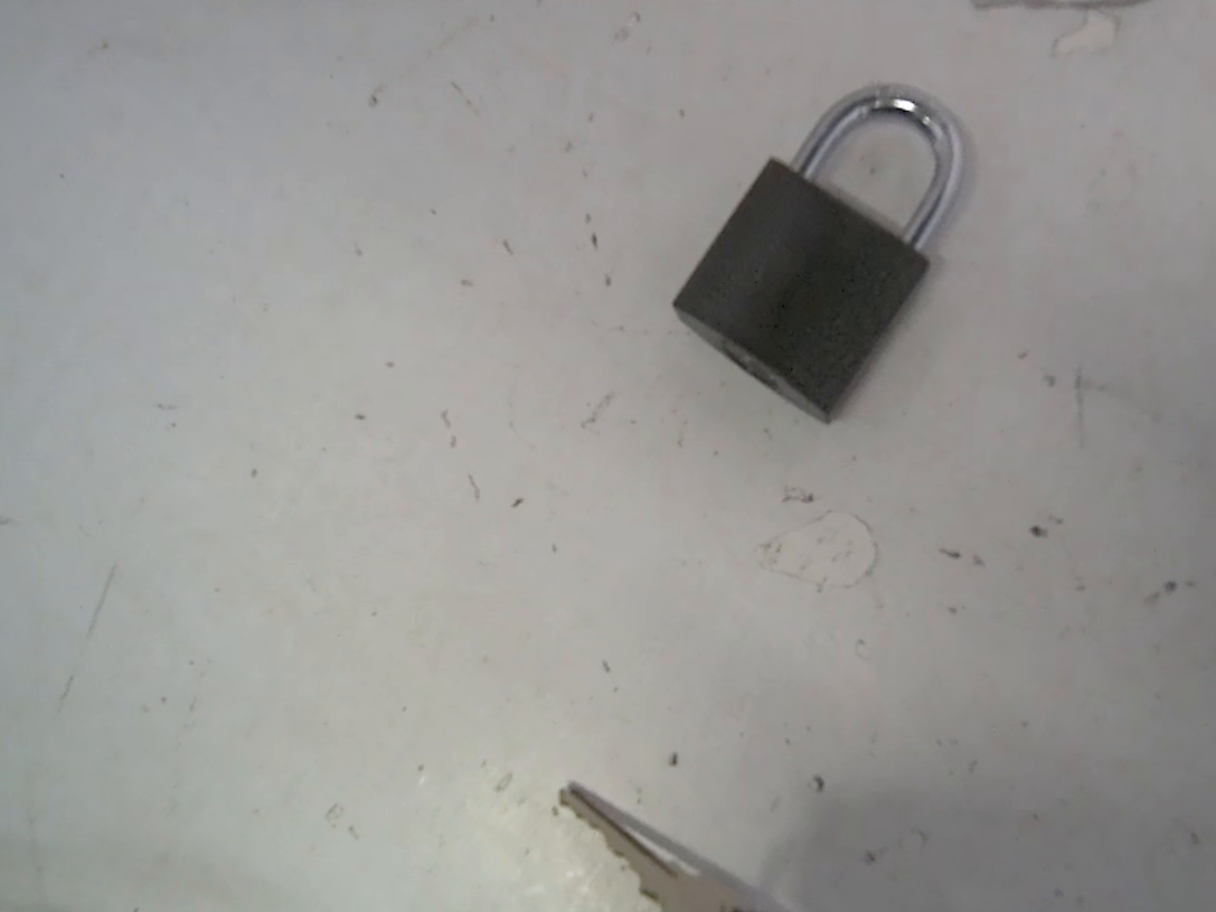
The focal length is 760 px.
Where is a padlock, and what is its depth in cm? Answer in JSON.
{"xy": [803, 281], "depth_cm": 11.9}
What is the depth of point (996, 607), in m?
0.121
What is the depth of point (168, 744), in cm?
14.1
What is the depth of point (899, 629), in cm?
12.3
